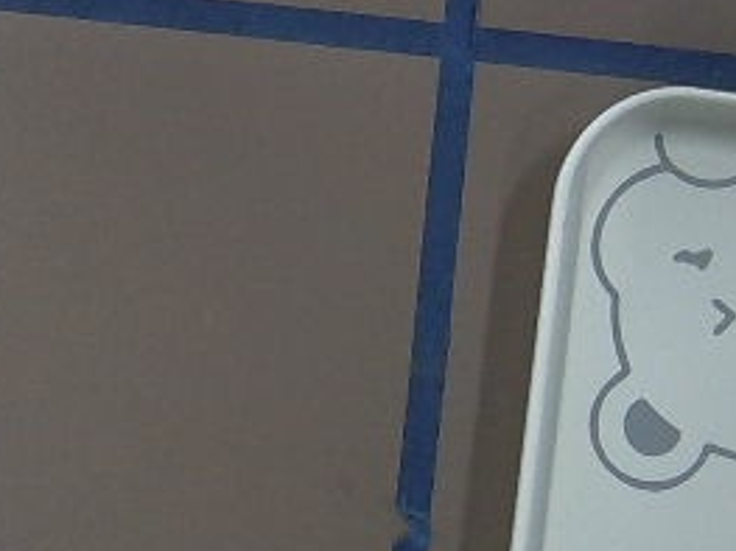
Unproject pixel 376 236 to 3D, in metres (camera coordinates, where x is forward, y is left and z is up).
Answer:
(0.366, -0.002, 0.011)

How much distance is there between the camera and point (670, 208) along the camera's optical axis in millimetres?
376

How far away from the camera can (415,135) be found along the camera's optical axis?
36.8 cm

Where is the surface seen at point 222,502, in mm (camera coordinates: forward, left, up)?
(357, 40, -63)

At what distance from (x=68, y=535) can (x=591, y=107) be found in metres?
0.189

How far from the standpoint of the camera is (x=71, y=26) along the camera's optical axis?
0.356 meters

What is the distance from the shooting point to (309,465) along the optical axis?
361mm

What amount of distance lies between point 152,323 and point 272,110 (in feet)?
0.223

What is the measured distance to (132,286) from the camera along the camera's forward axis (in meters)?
0.356

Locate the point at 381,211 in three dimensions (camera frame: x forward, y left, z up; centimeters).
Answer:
(36.6, -0.4, 1.8)

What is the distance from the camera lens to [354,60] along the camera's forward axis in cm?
36.6

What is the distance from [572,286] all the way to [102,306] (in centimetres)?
13.1

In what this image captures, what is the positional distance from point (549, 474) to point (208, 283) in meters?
0.109

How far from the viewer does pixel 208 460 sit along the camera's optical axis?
35.7 cm

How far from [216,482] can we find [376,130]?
0.108 m

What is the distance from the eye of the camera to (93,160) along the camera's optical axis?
355mm

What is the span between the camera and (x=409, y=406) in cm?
36.5

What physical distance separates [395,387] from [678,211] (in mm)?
94
